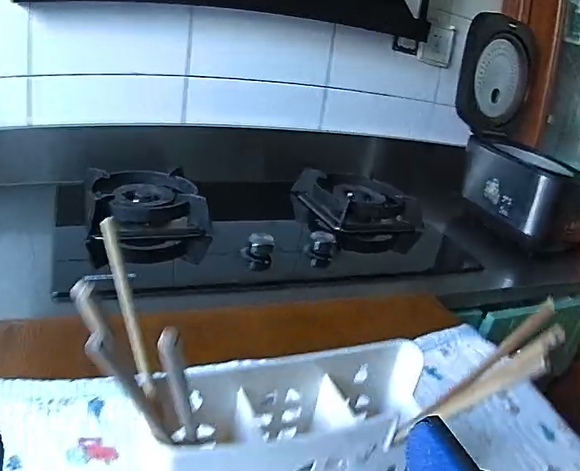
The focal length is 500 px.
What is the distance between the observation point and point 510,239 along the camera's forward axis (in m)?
1.040

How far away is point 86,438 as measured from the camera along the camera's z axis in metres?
0.390

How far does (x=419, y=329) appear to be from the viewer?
66.6 cm

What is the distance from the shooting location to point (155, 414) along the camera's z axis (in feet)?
0.752

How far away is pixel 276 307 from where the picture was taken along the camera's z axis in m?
0.660

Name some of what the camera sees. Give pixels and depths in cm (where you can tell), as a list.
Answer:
- gas stove (249, 234)
- white slotted utensil holder (286, 459): 26.3 cm
- rice cooker (519, 177): 99.8 cm

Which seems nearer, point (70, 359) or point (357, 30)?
point (70, 359)

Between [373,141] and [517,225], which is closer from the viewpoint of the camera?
[517,225]

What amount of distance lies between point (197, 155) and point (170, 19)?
1.003 ft

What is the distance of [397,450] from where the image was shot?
317 mm

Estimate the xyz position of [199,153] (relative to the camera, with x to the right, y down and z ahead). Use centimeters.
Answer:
(-19.5, -18.2, 108.4)

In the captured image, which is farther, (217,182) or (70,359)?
(217,182)

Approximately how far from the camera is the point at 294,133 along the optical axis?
1.154 meters

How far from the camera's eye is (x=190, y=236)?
0.825 m

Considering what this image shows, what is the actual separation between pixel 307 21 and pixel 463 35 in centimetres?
46.6

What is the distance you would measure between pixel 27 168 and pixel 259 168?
0.516 m

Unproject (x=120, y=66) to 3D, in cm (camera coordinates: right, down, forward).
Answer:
(-33.8, -35.7, 96.4)

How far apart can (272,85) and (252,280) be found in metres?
0.551
